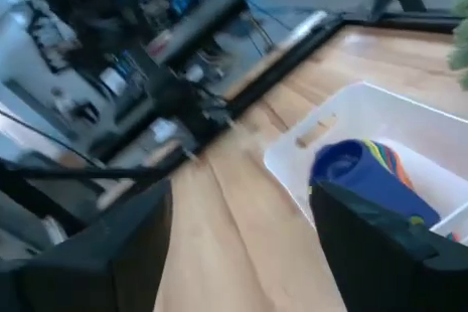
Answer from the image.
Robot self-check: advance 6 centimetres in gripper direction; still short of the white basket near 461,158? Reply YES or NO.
YES
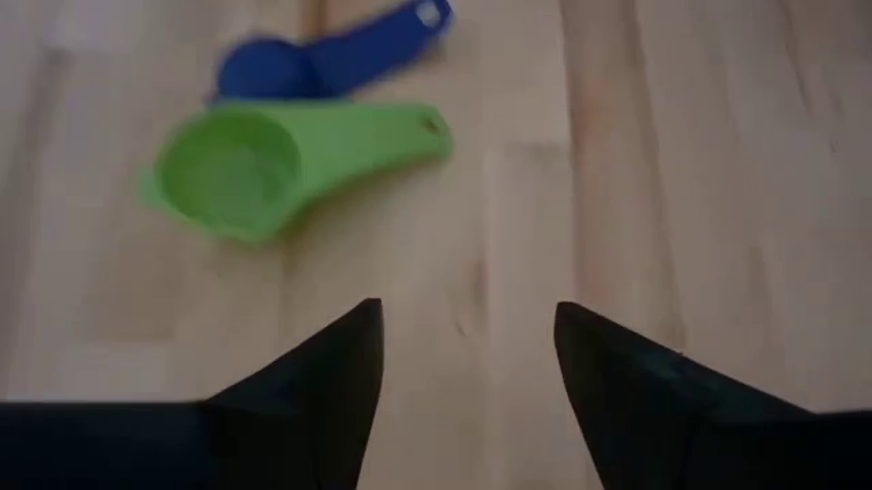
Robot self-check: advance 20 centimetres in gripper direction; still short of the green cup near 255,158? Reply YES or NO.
NO
